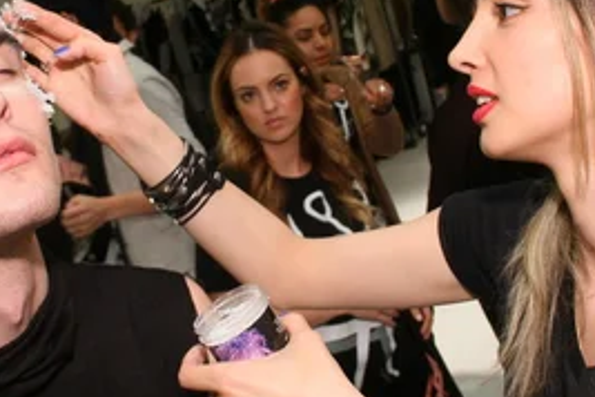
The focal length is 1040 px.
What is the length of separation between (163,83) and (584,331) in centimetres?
194

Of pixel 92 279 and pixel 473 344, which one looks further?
pixel 473 344

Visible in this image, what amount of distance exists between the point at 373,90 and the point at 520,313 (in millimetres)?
2012

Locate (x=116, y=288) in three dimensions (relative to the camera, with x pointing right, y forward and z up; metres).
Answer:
(-0.27, 1.57, -0.14)

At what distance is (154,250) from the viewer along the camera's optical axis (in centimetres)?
317

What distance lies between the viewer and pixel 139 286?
1.58m

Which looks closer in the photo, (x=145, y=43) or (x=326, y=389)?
(x=326, y=389)

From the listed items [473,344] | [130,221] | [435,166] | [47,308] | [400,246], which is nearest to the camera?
[47,308]

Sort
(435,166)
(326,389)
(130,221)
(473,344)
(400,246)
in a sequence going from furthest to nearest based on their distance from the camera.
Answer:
(473,344)
(130,221)
(435,166)
(400,246)
(326,389)

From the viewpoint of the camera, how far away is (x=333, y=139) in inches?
106

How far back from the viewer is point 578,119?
1.33m

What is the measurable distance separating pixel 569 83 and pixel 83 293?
75cm

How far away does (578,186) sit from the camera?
1.39 metres

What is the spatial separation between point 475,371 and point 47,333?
325 cm

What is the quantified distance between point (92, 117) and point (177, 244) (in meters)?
1.44

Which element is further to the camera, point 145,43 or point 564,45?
point 145,43

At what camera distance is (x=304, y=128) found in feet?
8.95

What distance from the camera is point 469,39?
145cm

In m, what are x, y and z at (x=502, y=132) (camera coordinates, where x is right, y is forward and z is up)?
(0.27, 1.38, 0.09)

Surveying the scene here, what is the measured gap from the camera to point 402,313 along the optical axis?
2518 millimetres

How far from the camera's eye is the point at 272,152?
269 cm

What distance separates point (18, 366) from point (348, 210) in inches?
54.2

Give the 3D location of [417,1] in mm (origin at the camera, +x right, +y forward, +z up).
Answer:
(537, 4666, 885)
